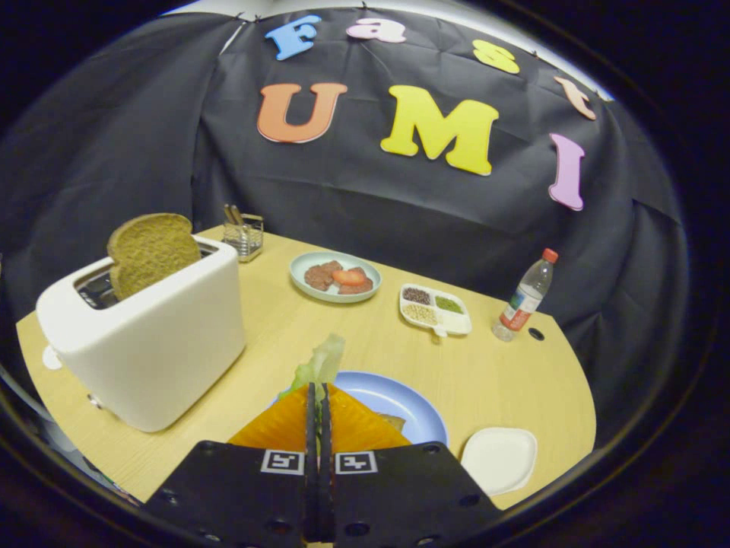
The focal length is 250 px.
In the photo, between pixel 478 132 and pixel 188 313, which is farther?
pixel 478 132

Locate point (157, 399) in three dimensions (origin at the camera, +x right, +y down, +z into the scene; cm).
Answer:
(-17.5, 12.8, 12.5)

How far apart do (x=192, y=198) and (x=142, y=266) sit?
87.1 centimetres

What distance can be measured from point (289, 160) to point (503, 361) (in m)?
0.873

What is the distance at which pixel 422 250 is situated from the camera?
77.5 centimetres

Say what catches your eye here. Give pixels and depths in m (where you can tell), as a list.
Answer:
- small wire holder (243, 232)
- wooden table (504, 365): 0.390 m
- white toaster (147, 342): 0.116 m
- leafy greens (322, 361)
- small white tray (499, 459)
- plastic bottle (525, 298): 0.428 m

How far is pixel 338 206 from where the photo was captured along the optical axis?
29.75 inches

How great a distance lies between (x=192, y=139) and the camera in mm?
626

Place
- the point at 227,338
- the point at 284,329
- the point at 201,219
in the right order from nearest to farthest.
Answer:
1. the point at 227,338
2. the point at 284,329
3. the point at 201,219

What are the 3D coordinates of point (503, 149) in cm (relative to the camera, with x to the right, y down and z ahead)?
(47.0, -45.7, 59.5)

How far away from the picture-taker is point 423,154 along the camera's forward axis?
0.660 m

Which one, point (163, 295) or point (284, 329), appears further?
point (284, 329)

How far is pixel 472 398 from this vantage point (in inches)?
11.85

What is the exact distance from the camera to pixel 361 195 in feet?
2.408

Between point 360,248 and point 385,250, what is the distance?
8.2 cm

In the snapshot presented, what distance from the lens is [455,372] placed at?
0.355 m

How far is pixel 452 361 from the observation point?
383 millimetres

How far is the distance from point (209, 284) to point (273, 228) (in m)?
0.677
